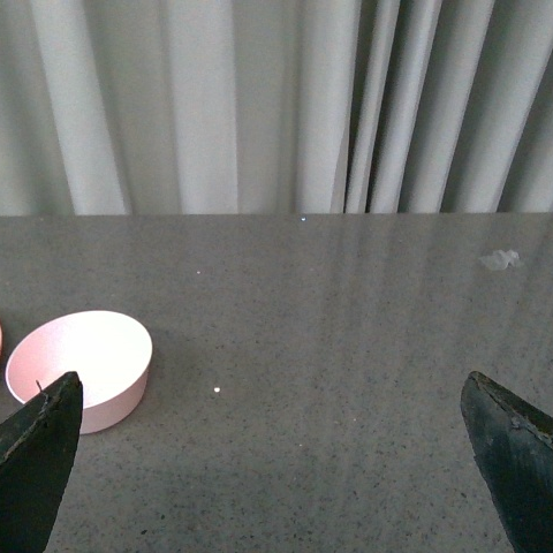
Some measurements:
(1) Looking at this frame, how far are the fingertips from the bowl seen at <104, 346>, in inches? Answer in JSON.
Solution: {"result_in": 14.8}
